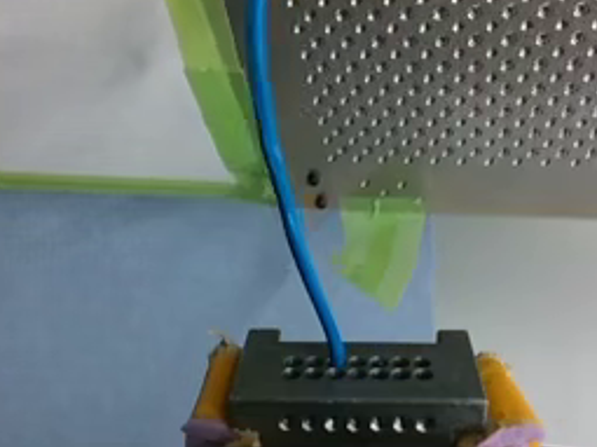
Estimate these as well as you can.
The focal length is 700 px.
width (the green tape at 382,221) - 6.8 centimetres
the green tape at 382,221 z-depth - 60.4 centimetres
